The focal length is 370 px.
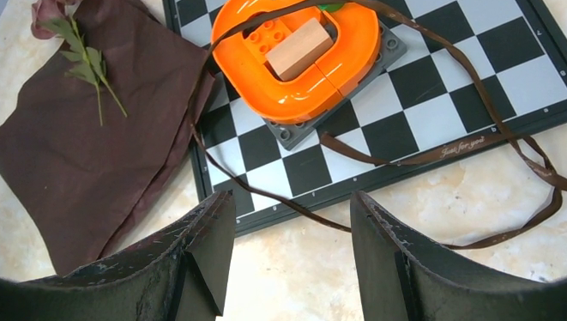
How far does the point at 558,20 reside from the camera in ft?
0.893

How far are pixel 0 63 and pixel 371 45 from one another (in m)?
0.551

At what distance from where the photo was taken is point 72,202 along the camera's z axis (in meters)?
0.425

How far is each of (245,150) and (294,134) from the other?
5.1 cm

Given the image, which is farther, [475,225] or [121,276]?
[475,225]

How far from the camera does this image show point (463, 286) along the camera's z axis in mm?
56

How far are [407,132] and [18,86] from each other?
1.713 ft

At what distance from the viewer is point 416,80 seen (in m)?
0.286

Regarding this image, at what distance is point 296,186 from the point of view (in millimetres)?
307

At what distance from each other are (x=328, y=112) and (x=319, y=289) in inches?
5.67

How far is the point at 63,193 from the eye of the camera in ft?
1.426

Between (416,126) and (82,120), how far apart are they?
378mm

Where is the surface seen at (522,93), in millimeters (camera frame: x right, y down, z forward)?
(171, -48, 254)

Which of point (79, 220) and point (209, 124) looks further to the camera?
point (79, 220)

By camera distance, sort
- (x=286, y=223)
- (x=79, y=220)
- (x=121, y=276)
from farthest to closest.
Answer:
(x=79, y=220)
(x=286, y=223)
(x=121, y=276)

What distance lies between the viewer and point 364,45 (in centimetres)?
27.8

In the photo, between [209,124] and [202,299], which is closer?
[202,299]

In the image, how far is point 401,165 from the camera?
0.911 ft

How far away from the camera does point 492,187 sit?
10.58 inches

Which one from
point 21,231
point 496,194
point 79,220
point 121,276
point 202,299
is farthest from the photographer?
point 21,231

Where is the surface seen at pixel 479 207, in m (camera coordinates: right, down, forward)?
(0.146, 0.035, 0.270)

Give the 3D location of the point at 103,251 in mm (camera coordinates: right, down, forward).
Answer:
(-178, 89, 376)

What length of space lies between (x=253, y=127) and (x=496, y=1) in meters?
0.221
